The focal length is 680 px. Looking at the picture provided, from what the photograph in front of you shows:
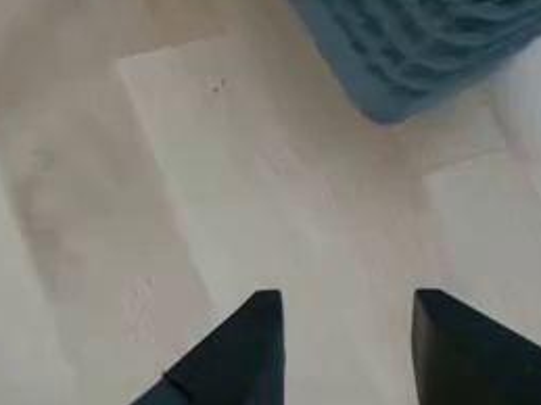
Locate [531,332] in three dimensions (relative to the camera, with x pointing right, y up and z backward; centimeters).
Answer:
(9.8, -4.9, -25.1)

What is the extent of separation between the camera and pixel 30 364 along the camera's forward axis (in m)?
0.203

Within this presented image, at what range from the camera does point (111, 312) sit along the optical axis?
0.702 ft

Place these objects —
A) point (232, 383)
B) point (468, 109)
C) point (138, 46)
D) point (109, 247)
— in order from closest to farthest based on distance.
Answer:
1. point (232, 383)
2. point (109, 247)
3. point (138, 46)
4. point (468, 109)

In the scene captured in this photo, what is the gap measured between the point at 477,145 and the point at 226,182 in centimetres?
10.7

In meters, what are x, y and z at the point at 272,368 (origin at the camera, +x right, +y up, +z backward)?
(0.000, -0.020, -0.083)

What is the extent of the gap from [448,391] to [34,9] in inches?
8.35

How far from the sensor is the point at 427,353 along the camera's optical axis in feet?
0.310

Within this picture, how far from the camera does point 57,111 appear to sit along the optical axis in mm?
233

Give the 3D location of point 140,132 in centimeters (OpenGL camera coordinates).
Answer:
(-4.5, 2.4, -23.9)

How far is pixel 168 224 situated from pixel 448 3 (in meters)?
0.115

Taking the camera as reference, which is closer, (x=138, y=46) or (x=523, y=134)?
(x=138, y=46)

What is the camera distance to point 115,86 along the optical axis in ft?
0.795

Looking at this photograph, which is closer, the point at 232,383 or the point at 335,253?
the point at 232,383

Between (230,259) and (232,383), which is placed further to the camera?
(230,259)

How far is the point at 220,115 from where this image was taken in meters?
0.249

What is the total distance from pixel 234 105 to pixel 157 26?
42 mm

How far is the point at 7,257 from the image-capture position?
212 millimetres

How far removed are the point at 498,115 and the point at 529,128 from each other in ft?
0.050

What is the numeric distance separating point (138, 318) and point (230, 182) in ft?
0.189

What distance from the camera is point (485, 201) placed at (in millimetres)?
267

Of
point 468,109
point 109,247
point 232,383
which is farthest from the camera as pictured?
point 468,109

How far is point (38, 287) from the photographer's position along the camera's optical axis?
211 mm
